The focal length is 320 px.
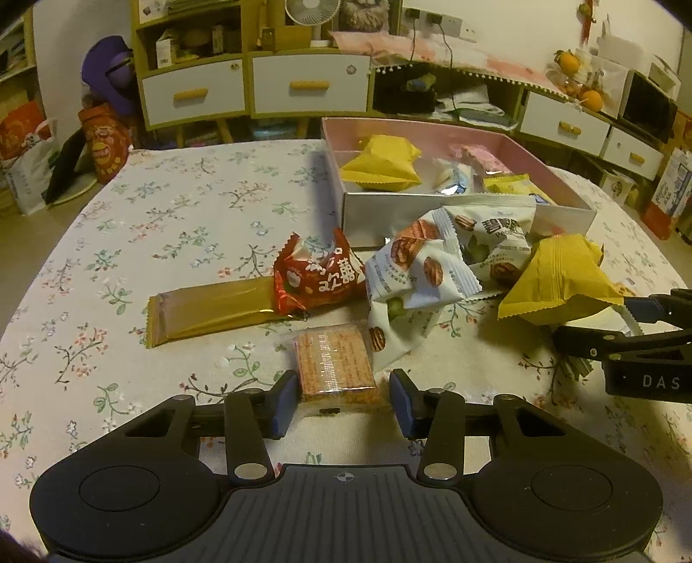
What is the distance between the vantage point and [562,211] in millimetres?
232

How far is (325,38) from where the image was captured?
85.4 centimetres

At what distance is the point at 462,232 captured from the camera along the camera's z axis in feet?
0.639

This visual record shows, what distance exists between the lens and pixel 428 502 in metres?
0.050

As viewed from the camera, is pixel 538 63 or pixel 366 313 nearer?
pixel 366 313

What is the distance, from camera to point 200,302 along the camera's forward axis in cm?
19.3

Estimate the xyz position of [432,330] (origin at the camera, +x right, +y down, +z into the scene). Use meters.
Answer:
(0.052, 0.019, 0.194)

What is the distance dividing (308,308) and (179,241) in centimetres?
14.4

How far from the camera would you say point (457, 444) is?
6.8 centimetres

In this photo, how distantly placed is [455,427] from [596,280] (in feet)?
0.418

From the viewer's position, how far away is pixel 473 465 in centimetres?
13.5

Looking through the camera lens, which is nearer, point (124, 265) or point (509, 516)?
point (509, 516)

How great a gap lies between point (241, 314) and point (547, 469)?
174 mm

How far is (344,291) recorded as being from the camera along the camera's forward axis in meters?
0.188

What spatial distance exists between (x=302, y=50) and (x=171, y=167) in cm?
70.4

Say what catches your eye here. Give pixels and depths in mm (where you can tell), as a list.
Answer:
- gold bar (208, 310): 189 mm
- box (389, 214): 219 mm
- yellow bag (558, 282): 149 mm
- clear-wrapped orange cracker pack (333, 366)
- red packet (321, 277): 181 mm

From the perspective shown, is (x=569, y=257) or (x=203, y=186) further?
(x=203, y=186)

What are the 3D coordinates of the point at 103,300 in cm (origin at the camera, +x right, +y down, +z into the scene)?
(-18.9, 0.1, 19.8)
